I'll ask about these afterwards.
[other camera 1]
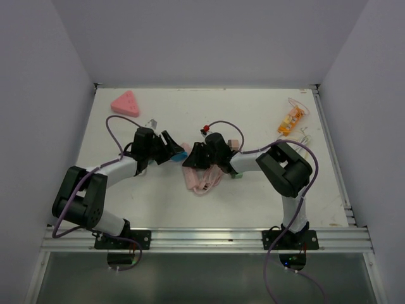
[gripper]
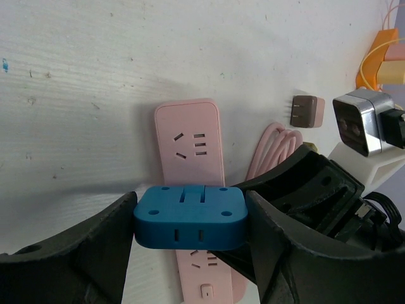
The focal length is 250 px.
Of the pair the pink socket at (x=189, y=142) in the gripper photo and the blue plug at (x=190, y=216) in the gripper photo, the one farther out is the pink socket.
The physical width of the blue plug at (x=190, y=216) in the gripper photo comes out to 2.3 in.
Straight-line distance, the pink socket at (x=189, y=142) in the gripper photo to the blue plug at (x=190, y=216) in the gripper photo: 2.2 in.
